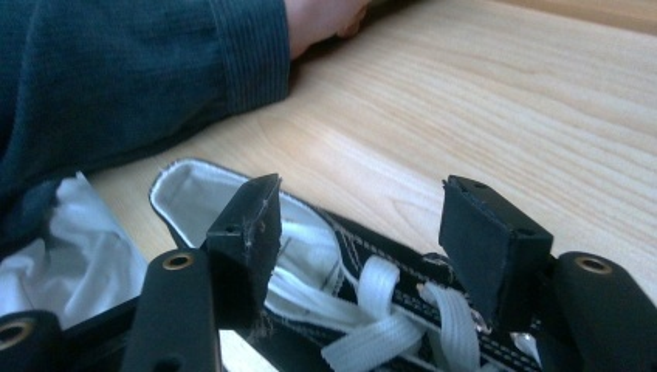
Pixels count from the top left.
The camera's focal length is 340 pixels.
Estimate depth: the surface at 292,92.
268mm.
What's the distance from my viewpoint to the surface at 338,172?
219mm.
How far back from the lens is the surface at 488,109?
215mm.
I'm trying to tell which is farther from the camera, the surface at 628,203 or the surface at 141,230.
The surface at 141,230.
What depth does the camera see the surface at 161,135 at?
241mm.
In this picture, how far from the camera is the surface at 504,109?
212mm.
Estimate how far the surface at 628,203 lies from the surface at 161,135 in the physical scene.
283mm.
